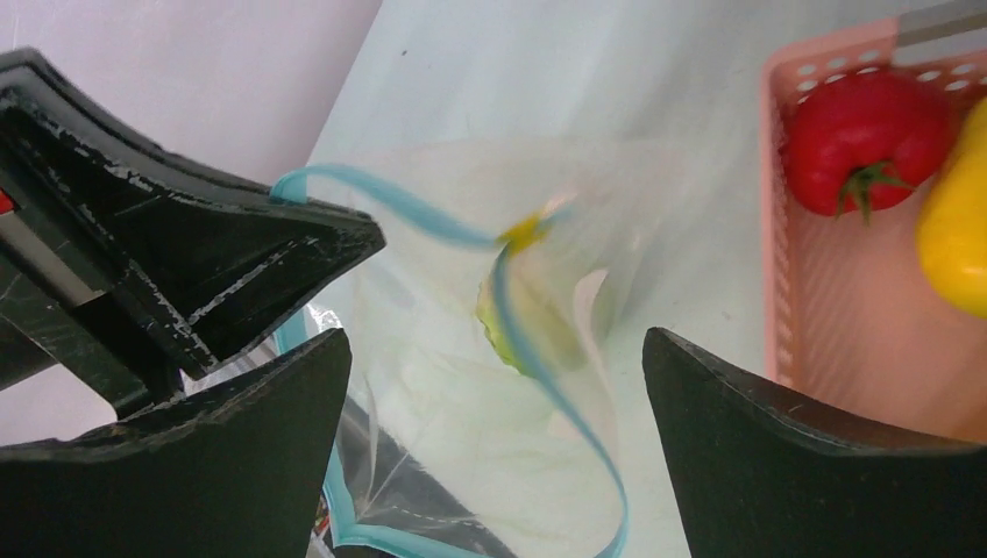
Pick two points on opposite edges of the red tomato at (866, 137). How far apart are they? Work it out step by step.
Physical size ≈ 7.8 cm
Edge pixels: (838, 81), (899, 202)
Apparent size = √((899 - 838)² + (202 - 81)²) = 136 px
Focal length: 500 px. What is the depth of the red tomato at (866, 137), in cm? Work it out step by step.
Depth = focal length × physical size / apparent size = 500 × 7.8 / 136 = 28.7 cm
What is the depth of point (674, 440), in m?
0.123
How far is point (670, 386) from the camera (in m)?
0.125
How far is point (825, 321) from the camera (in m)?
0.314
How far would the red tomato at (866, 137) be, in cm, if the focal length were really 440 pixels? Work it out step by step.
Depth = focal length × physical size / apparent size = 440 × 7.8 / 136 = 25.2 cm
